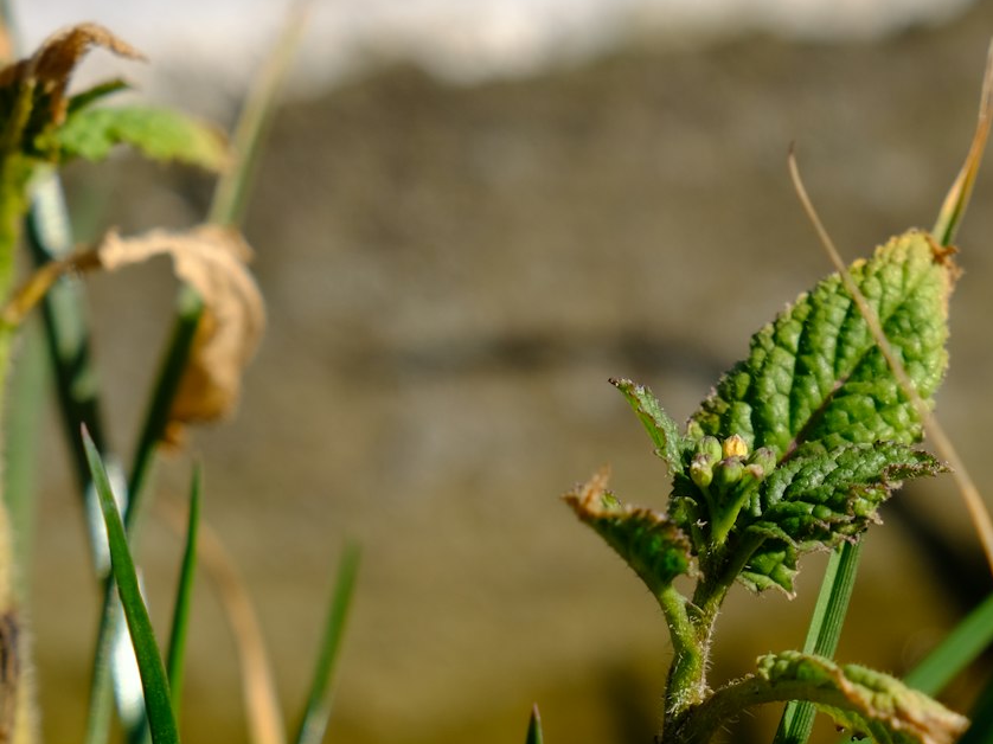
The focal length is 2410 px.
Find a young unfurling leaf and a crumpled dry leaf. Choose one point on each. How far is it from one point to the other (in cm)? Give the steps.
Young unfurling leaf: at (819, 416), depth ≈ 16.1 cm
Crumpled dry leaf: at (908, 723), depth ≈ 14.2 cm
Gap across the image ≈ 2.0 cm
Depth gap = 16.1 − 14.2 = 1.9 cm
Total distance = √(gap across the image² + depth gap²) = √(2.0² + 1.9²) = 2.8 cm
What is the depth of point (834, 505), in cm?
15.4
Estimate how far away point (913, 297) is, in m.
0.16
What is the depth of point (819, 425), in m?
0.16
